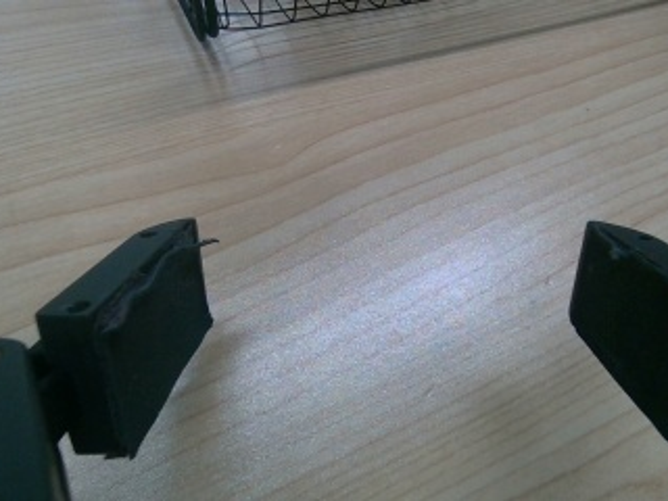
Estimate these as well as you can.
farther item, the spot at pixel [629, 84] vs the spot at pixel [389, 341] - The spot at pixel [629, 84]
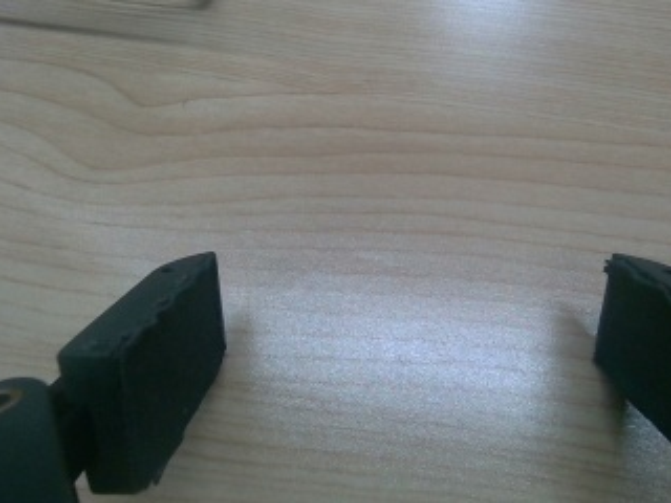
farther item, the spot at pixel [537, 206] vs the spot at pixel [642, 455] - The spot at pixel [537, 206]
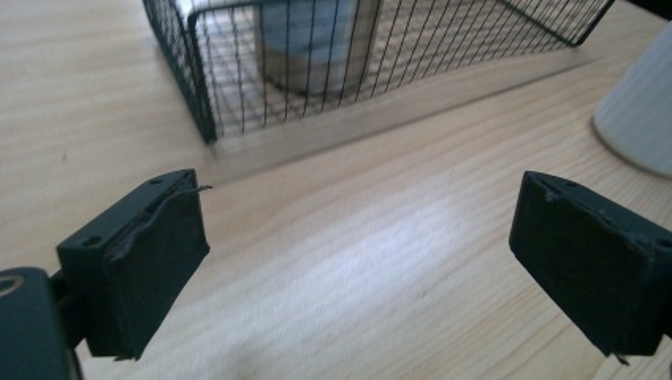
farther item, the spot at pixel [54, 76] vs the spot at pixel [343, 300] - The spot at pixel [54, 76]
